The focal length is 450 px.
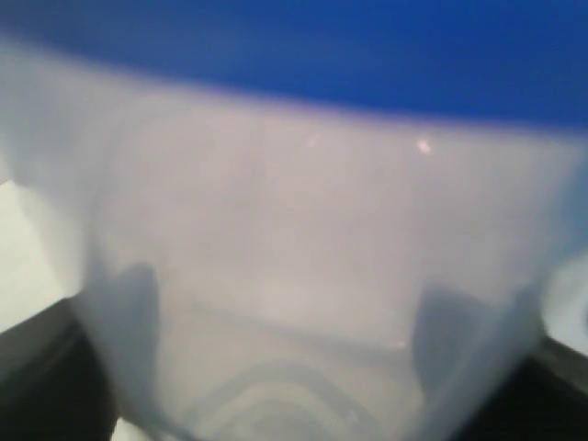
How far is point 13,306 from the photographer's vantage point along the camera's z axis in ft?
0.833
